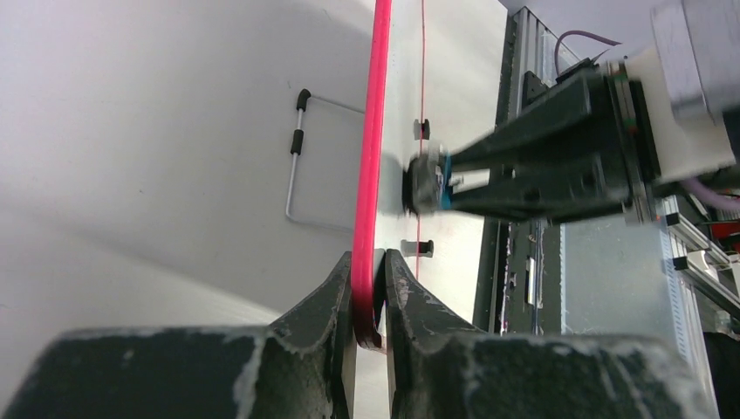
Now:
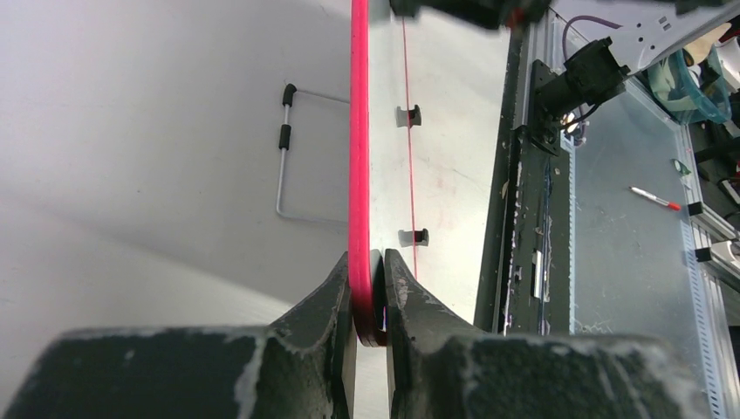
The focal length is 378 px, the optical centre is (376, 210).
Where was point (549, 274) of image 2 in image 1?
[541, 281]
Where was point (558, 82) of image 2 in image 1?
[549, 95]
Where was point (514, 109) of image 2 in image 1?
[507, 118]
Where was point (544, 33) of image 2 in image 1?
[534, 45]
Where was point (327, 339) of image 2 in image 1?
on the gripper
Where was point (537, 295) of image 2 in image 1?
[530, 301]
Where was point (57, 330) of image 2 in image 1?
[55, 336]
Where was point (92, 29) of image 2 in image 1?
[94, 22]
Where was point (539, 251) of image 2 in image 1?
[532, 258]
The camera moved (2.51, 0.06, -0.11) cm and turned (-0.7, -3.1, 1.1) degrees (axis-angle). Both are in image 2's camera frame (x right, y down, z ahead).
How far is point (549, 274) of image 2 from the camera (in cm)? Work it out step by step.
In image 1: (541, 281)
Lens distortion: small
With the camera's turn undone = (541, 281) rotated by (0.7, 3.1, -1.1) degrees = (567, 275)
Disparity in x = 567 - 549 = 18 px
Pixels from centre = 567 - 376 = 191 px
Depth = (focal length × move right - pixels from centre × move ahead) / disparity = (378 × 2.51 - 191 × (-0.11)) / 18 = (948.78 - (-21.01)) / 18 = 969.79 / 18 = 53.9 cm
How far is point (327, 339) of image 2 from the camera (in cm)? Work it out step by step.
In image 1: it moves with the camera, so can't triangulate
Estimated depth ≈ 7.0 cm
